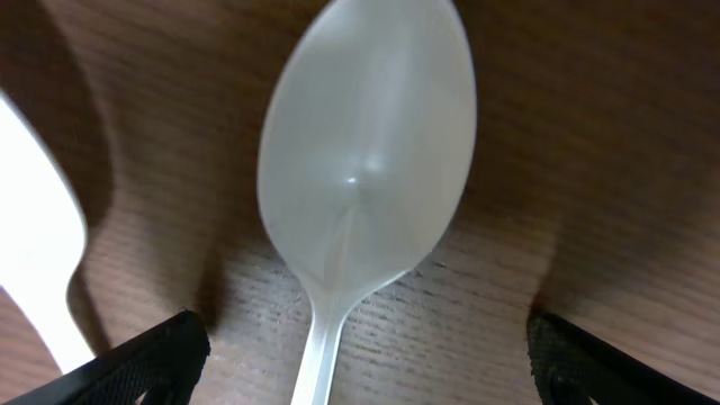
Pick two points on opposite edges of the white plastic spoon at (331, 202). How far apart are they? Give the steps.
Real size ≈ 4.2 cm
Opposite edges: (260, 202), (457, 202)
Size in the image = 457 - 260 = 197 px
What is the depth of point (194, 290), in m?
0.092
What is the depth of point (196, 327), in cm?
9.2
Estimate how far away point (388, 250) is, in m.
0.080
